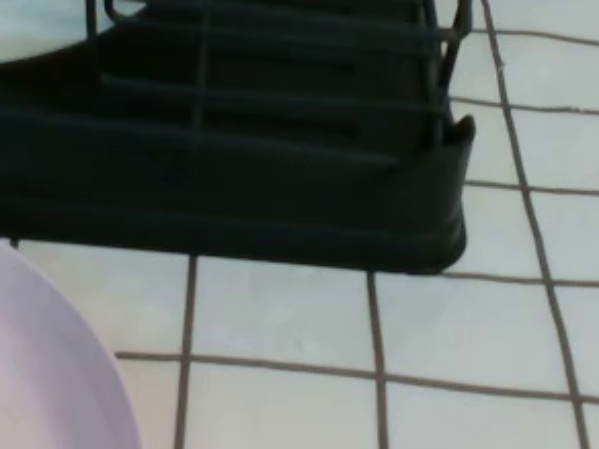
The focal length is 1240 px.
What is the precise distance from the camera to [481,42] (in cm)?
42.5

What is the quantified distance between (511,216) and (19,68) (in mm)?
147

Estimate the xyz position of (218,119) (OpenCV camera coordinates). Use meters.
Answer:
(-0.023, -0.029, 0.346)

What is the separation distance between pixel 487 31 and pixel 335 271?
139 mm

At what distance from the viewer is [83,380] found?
0.281 m

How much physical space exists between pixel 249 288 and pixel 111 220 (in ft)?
0.132

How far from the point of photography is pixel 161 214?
32.3 centimetres

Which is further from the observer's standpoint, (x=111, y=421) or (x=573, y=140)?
(x=573, y=140)

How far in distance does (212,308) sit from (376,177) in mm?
56

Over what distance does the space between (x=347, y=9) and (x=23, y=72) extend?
4.42 inches

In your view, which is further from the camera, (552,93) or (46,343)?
(552,93)

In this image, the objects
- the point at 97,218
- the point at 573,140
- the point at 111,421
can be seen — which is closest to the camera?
the point at 111,421

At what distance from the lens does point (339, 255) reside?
331 millimetres

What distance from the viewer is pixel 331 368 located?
30.7 centimetres

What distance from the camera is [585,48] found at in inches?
16.85

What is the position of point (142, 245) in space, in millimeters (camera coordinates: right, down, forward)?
(-41, 6, 326)

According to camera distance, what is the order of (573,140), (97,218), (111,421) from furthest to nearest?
(573,140), (97,218), (111,421)

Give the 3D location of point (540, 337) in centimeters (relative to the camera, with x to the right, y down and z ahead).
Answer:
(6.1, 2.9, 32.7)

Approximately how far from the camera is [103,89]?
0.346 m

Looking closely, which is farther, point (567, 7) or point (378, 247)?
point (567, 7)

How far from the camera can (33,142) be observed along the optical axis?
0.328 m

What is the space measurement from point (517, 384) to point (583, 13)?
0.179 meters

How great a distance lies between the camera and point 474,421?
0.304m
